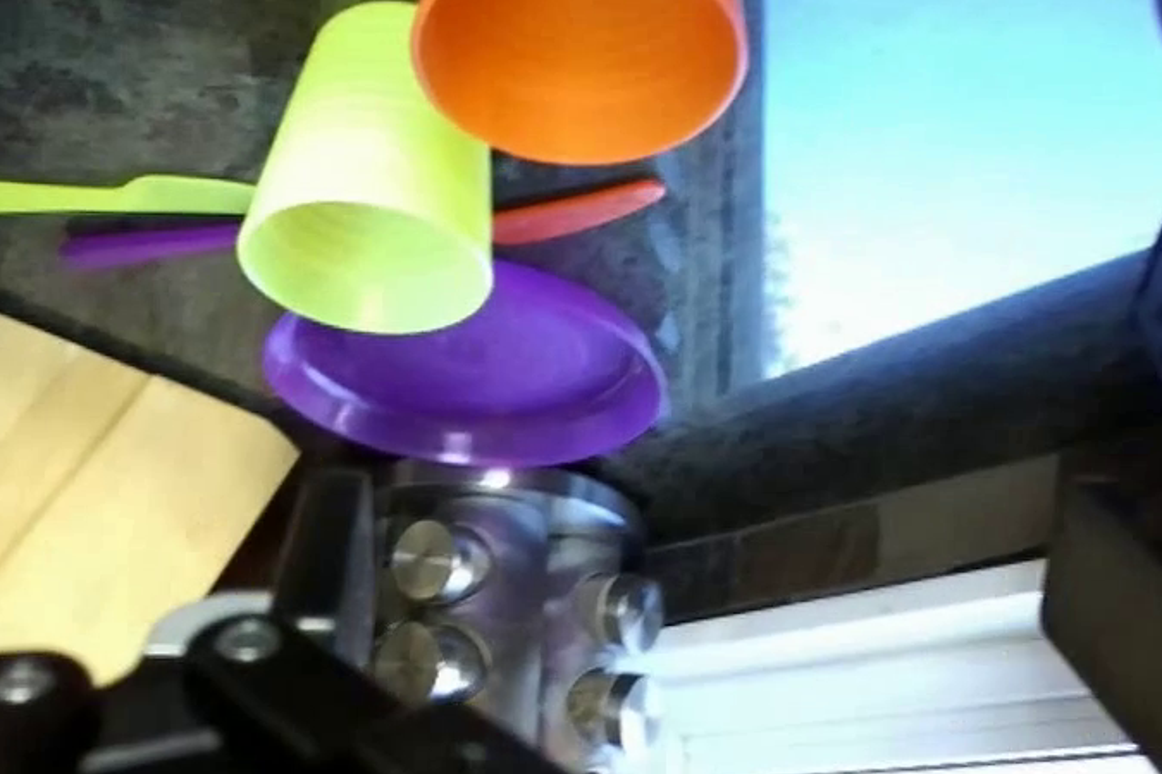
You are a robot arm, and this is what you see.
Q1. If this photo were rotated 180 degrees, which would then sit nearer the top edge, the cup at (362, 239) or the wooden knife block at (80, 472)?
(A) the wooden knife block (B) the cup
A1. A

Q2. Suppose the robot spins its wrist half a turn around the camera's viewing axis. Would the cup at (362, 239) then appear left or right of the lime-green knife at (162, 193)?
(A) left (B) right
A2. A

Q3. Using column numbers that increase to the right, is the column of the wooden knife block at (80, 472) the smaller number compared with the cup at (362, 239)?
(A) no (B) yes
A3. B

Q4. Scrolling through this picture from its lower end, which of the lime-green knife at (162, 193) or the wooden knife block at (80, 472) do you come across first?
(A) the lime-green knife (B) the wooden knife block
A4. B

Q5. The wooden knife block at (80, 472) gets reached by a sideways scan starting at the image centre if the scan goes which way, right or left?
(A) right (B) left
A5. B

